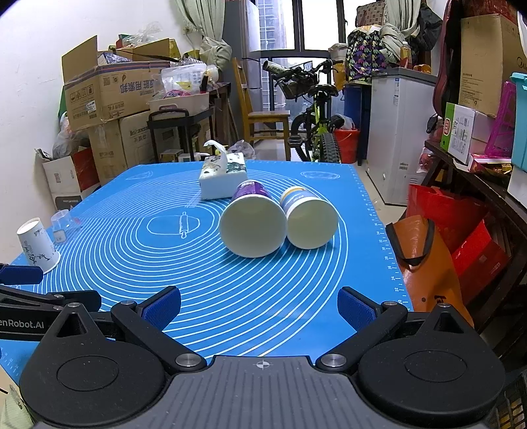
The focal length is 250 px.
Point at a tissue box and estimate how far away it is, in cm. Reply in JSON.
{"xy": [216, 183], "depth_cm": 43.2}
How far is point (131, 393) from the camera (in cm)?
4.0
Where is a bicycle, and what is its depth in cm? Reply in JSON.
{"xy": [295, 81], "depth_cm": 122.8}
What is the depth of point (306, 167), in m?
0.585
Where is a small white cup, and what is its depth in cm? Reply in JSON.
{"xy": [312, 218], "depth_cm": 29.5}
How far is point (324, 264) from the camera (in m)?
0.289
